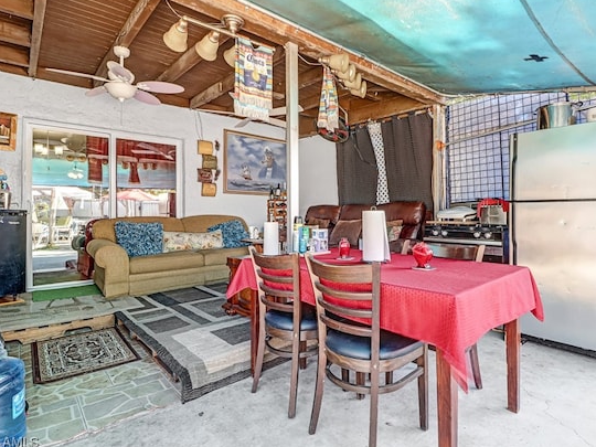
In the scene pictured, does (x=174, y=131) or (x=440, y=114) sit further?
(x=174, y=131)

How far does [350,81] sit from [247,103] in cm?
97

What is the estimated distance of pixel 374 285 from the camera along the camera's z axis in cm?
147

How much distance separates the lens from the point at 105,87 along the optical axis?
3.45 m

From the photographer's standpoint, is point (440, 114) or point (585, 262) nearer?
point (585, 262)

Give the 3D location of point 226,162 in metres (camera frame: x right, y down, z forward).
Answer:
(-1.29, -1.11, 6.24)

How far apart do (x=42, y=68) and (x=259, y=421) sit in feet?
15.8

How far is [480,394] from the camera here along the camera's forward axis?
2053 mm

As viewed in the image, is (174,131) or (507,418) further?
(174,131)

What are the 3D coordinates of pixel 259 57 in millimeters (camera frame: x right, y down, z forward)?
(-319, -1413, 2889)

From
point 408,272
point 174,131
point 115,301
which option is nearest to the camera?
point 408,272

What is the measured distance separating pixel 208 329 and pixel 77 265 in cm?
324

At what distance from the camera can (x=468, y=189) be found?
157 inches

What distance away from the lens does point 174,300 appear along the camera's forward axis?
3.88 m

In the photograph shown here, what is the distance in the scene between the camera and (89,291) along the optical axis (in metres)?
4.36

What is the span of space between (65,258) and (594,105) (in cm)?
653

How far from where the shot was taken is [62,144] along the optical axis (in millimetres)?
4844

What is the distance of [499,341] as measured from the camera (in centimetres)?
288

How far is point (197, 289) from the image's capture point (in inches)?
174

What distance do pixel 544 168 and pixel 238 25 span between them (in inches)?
104

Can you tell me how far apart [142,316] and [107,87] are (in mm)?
2245

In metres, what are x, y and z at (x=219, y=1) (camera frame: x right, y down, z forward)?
(-0.52, -1.46, 2.24)

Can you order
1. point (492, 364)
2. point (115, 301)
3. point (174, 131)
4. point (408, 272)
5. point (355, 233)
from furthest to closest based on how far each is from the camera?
point (174, 131) > point (355, 233) > point (115, 301) > point (492, 364) > point (408, 272)
